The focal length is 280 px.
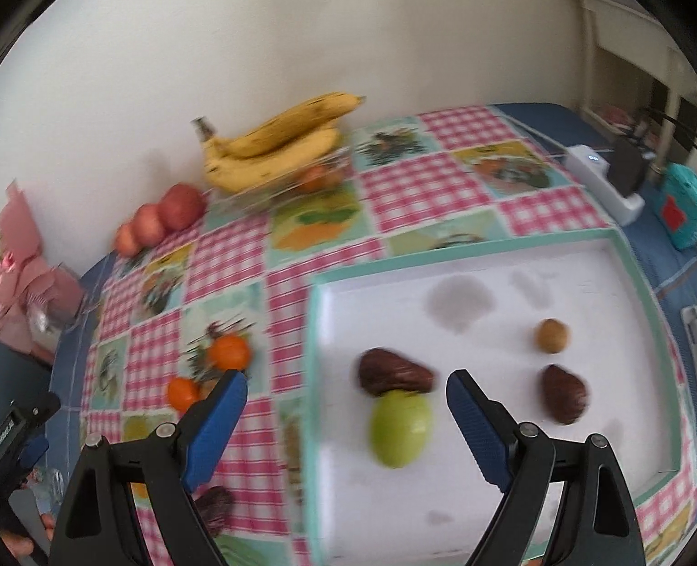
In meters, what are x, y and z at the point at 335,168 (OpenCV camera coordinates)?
(-0.014, -0.127, 0.289)

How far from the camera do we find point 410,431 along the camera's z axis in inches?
5.53

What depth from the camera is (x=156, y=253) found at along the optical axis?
0.39 metres

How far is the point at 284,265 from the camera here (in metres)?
0.27

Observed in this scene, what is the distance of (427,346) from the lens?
0.20 meters

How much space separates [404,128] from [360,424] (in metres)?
0.39

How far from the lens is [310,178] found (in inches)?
11.82

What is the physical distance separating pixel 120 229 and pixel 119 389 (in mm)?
299

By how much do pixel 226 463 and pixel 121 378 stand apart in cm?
22.4

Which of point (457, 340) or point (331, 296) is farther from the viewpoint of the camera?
point (331, 296)

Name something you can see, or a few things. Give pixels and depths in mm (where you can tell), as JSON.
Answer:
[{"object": "green fruit", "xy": [399, 428], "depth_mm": 142}, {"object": "white tray", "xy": [483, 522]}]

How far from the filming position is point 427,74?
13.14 inches

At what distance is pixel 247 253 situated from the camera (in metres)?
0.30

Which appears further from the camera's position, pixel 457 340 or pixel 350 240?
pixel 350 240

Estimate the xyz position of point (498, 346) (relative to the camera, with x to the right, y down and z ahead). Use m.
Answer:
(0.111, 0.045, 0.180)

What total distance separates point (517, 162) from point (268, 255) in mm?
315

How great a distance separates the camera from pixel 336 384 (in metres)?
0.20
